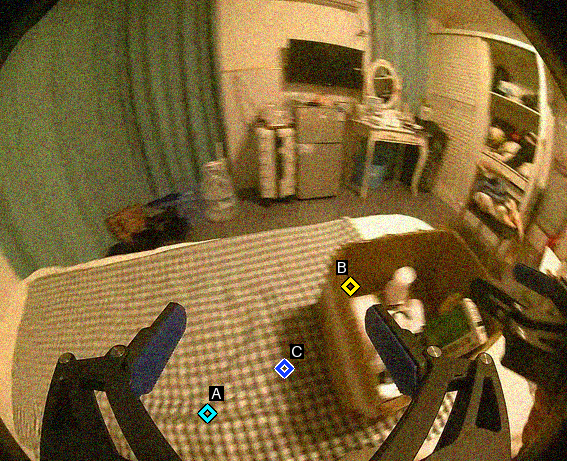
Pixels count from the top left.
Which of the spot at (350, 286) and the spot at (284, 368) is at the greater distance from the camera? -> The spot at (350, 286)
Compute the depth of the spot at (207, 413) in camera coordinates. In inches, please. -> 9.5 inches
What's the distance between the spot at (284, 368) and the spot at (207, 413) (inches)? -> 5.7 inches
